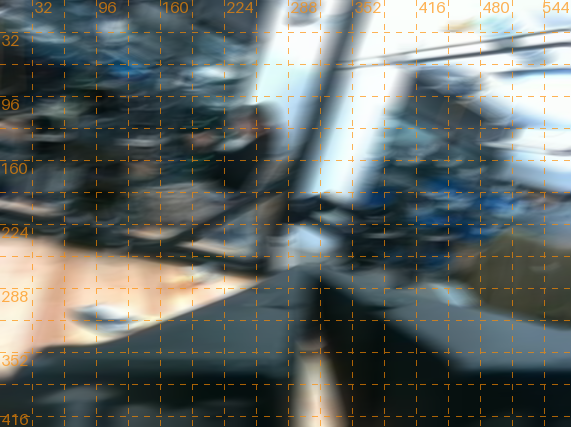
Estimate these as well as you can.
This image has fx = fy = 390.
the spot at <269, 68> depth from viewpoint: 4.31 m.
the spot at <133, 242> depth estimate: 0.71 m.
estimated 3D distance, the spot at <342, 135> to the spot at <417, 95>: 1.24 m.
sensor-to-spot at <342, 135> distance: 4.39 m.
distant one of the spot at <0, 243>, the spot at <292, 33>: The spot at <292, 33>.
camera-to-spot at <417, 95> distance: 4.85 m.
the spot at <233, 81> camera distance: 4.35 m.
